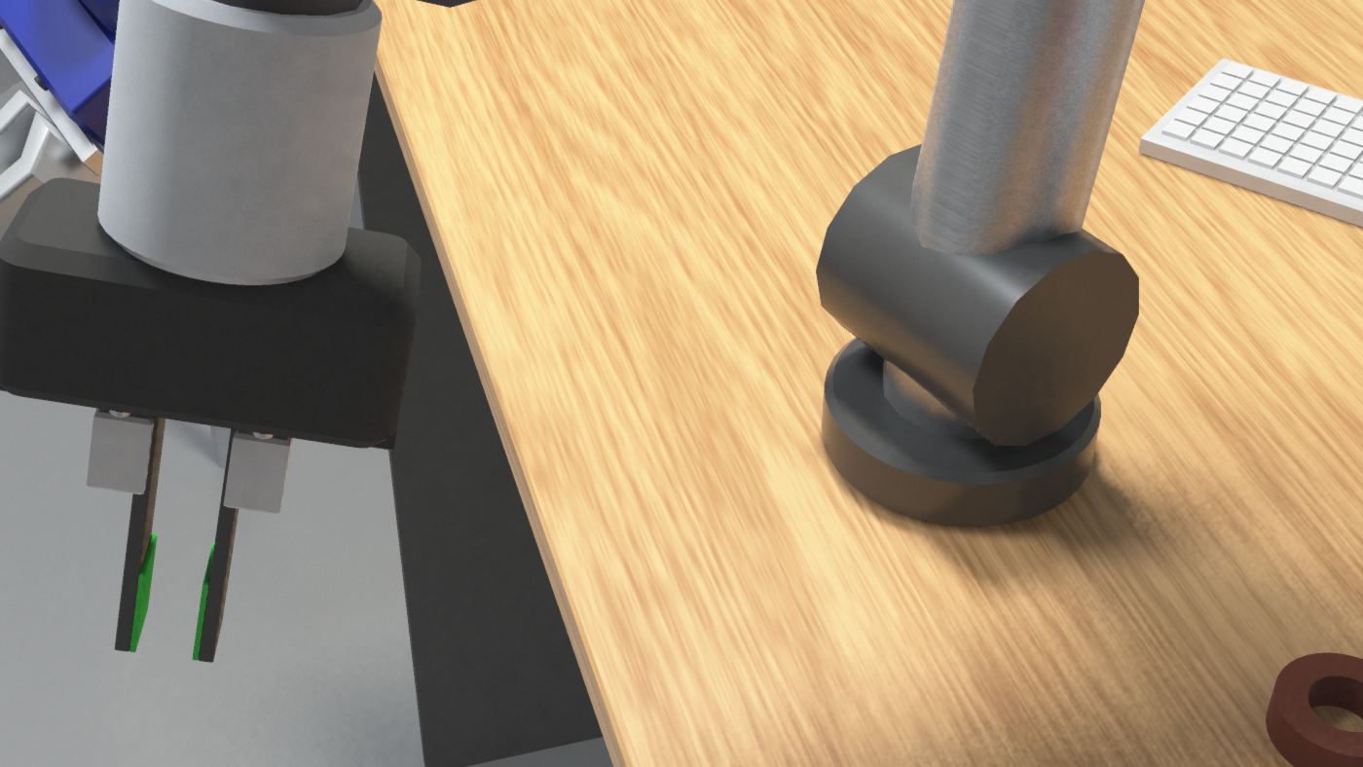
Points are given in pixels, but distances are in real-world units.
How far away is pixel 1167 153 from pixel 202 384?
0.858m

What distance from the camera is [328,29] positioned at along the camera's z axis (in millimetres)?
414

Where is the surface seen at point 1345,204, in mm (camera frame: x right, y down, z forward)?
(398, -107, 1125)

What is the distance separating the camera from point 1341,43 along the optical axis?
131.4 cm

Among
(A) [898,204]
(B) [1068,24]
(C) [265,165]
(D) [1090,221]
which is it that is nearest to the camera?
(C) [265,165]

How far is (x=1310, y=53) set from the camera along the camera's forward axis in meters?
1.302

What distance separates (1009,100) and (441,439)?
0.932 metres

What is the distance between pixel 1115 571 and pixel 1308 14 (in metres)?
0.629

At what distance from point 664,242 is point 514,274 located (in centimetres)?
9.3

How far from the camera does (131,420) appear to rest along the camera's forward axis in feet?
1.510

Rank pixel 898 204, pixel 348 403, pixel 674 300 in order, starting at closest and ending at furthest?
pixel 348 403, pixel 898 204, pixel 674 300

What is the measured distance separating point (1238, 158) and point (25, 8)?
0.812 meters

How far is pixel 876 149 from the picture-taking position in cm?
119.4

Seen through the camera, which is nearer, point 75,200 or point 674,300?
point 75,200

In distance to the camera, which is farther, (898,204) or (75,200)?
(898,204)

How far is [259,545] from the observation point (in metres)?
2.183

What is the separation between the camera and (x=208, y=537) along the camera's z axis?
2.192m

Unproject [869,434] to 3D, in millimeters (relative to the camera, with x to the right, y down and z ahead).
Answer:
(92, 25, 915)

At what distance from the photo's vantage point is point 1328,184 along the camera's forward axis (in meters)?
1.135

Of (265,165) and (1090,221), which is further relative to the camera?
(1090,221)

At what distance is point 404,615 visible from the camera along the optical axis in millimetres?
2095

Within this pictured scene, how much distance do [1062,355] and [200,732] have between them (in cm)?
133.3

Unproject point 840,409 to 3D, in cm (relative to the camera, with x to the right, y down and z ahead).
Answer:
(7.9, 1.3, 93.0)
